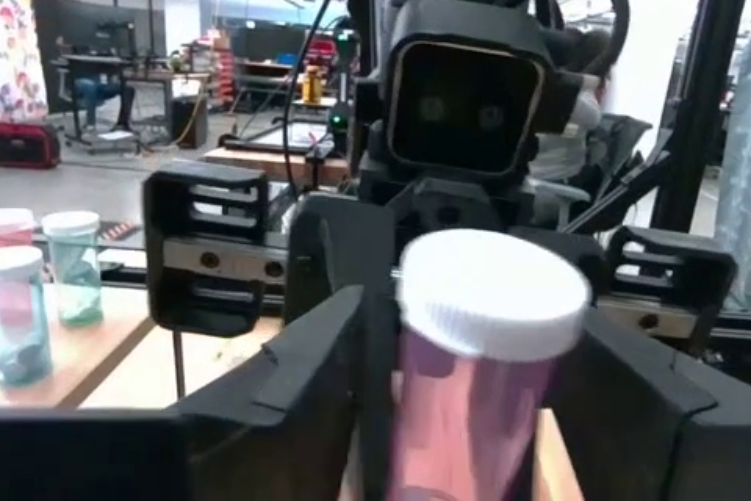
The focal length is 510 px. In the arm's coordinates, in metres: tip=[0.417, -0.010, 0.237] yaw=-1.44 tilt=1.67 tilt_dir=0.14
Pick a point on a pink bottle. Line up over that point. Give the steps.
Pink bottle: at (0, 226)
Where the gripper would land: below the picture
Gap right in the picture ~ -0.233 m
Gap up in the picture ~ 0.161 m
Picture right, in the arm's axes = (cos(yaw), sin(yaw)) = (cos(-1.44), sin(-1.44)) = (0.130, -0.991)
Picture up, in the arm's axes = (-sin(yaw), cos(yaw)) = (0.991, 0.130)
Move = gap right * picture right + gap up * picture up = -0.233 * (0.130, -0.991) + 0.161 * (0.991, 0.130) = (0.129, 0.252) m
Goal = tip + move = (0.417, -0.010) + (0.129, 0.252) = (0.546, 0.242) m
Distance to move = sqrt(0.129**2 + 0.252**2) = 0.283 m
Lined up before moving (within 0.02 m)? 0.283 >= 0.02, so no
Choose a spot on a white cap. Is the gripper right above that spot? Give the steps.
White cap: at (8, 263)
Where the gripper would land: below the picture
Gap right in the picture ~ -0.191 m
Gap up in the picture ~ 0.113 m
Picture right, in the arm's axes = (cos(yaw), sin(yaw)) = (cos(-1.44), sin(-1.44)) = (0.130, -0.991)
Picture up, in the arm's axes = (-sin(yaw), cos(yaw)) = (0.991, 0.130)
Move = gap right * picture right + gap up * picture up = -0.191 * (0.130, -0.991) + 0.113 * (0.991, 0.130) = (0.087, 0.204) m
Goal = tip + move = (0.417, -0.010) + (0.087, 0.204) = (0.504, 0.194) m
Distance to move = sqrt(0.087**2 + 0.204**2) = 0.222 m
Lined up (within 0.02 m)? 0.222 >= 0.02, so no
